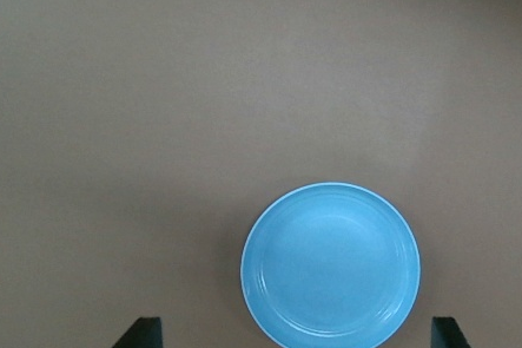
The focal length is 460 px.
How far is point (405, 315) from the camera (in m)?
0.504
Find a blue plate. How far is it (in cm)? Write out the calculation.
Location: (331, 257)
Edge pixels: (251, 231), (409, 310)
Apparent size = sqrt((409 - 251)^2 + (310 - 231)^2) = 177 px
Physical size ≈ 19.6 cm
Distance = focal length * physical size / apparent size = 460 * 19.6 / 177 = 50.9 cm
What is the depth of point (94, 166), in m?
0.507
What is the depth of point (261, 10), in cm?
51.5
